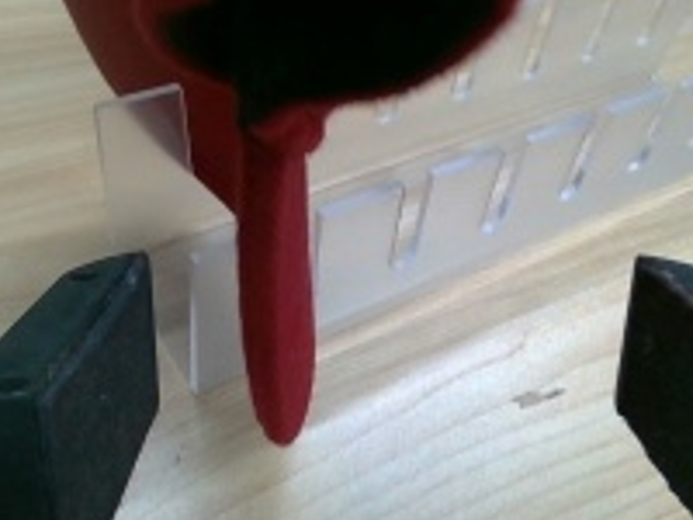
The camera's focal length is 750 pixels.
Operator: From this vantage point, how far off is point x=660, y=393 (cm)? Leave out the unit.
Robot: 9.8
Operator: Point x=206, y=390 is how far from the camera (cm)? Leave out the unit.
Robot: 27.8
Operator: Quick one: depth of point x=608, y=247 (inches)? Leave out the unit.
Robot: 14.3
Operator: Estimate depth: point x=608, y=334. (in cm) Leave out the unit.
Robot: 32.8
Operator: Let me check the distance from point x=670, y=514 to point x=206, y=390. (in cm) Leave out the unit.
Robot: 17.4
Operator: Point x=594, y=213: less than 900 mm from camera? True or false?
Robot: True.
